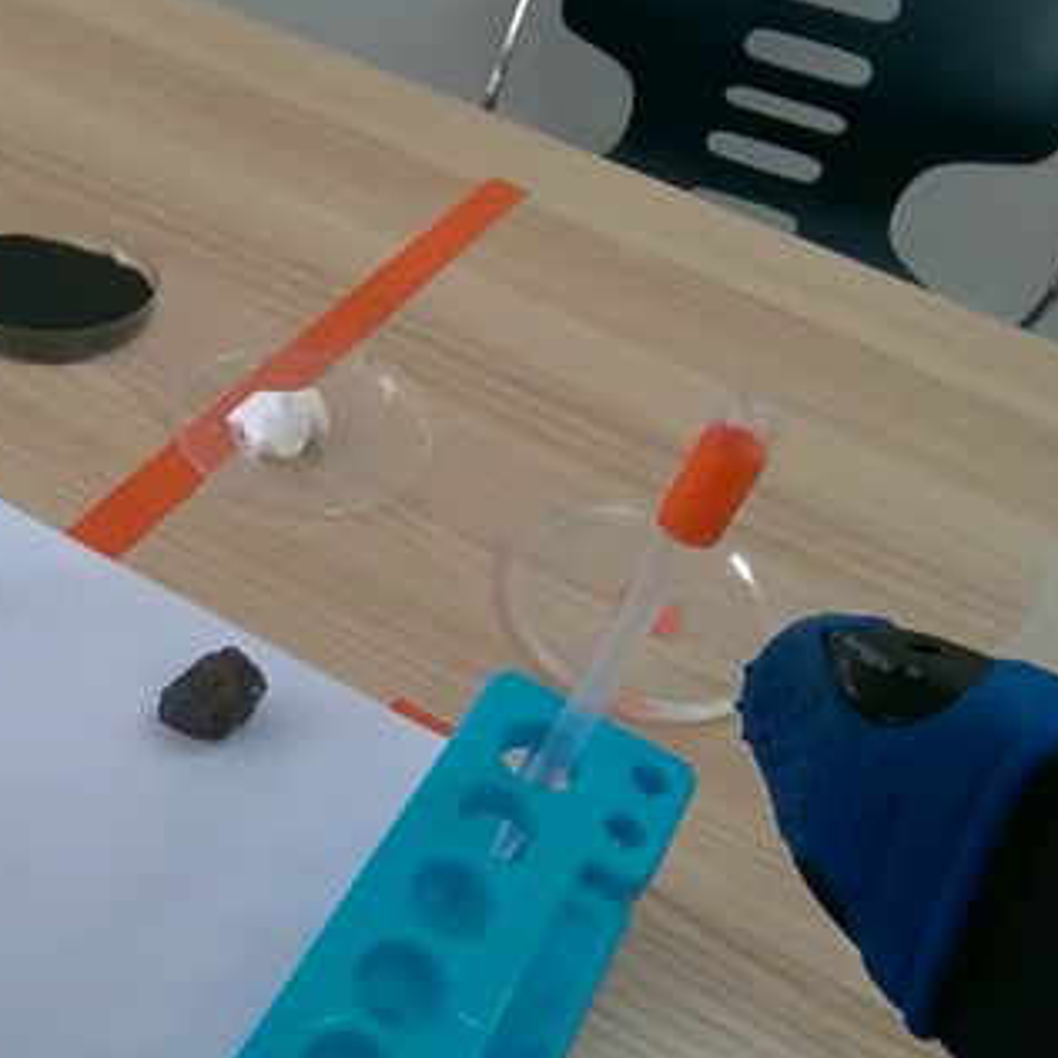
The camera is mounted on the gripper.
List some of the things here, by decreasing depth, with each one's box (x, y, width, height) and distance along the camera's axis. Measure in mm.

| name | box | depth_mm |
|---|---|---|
| clear petri dish | [167, 348, 265, 171] | 470 |
| white chunk | [228, 388, 100, 74] | 449 |
| clear petri dish | [499, 506, 278, 217] | 438 |
| dark brown rock | [157, 646, 111, 94] | 356 |
| test tube with orange cap | [522, 398, 255, 389] | 234 |

